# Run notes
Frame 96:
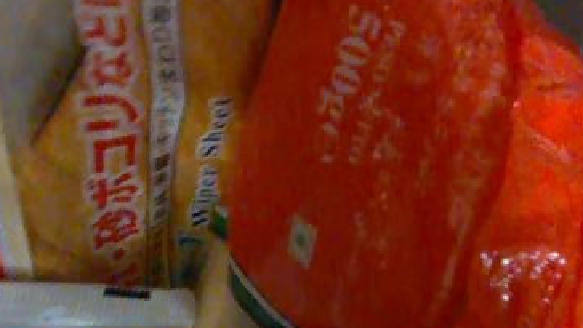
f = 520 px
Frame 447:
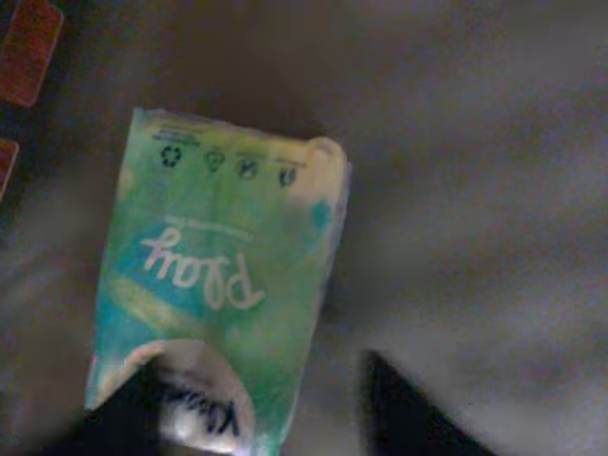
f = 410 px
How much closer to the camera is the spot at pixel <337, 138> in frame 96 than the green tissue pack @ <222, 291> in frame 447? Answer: 2.4 centimetres
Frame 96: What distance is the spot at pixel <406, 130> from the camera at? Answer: about 6.8 centimetres
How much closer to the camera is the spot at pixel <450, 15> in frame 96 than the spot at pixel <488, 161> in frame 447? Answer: 7.1 centimetres
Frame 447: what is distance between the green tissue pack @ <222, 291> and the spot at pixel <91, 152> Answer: about 8.9 centimetres
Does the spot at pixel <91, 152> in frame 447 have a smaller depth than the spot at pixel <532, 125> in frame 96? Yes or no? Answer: no
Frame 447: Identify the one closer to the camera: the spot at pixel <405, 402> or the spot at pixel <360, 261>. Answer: the spot at pixel <405, 402>
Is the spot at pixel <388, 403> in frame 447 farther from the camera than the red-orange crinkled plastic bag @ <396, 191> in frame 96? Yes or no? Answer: yes
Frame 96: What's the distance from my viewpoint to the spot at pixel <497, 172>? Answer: about 6.0 centimetres
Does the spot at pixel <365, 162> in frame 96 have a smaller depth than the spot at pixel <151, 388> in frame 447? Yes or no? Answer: yes
